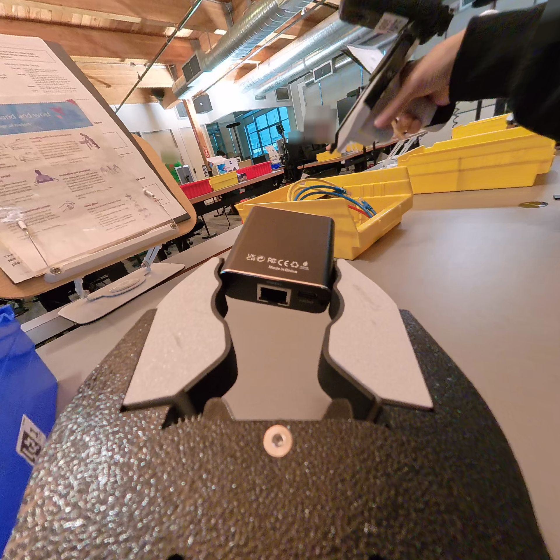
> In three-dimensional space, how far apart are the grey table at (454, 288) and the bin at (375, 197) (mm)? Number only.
293
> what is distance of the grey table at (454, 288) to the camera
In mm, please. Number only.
261
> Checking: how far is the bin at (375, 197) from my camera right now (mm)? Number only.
490
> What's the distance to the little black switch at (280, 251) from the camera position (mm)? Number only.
119
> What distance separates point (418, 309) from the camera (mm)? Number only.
246
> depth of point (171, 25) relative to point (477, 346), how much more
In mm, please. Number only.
3543
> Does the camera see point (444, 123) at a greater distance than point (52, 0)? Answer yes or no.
No
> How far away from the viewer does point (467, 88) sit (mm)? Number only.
274
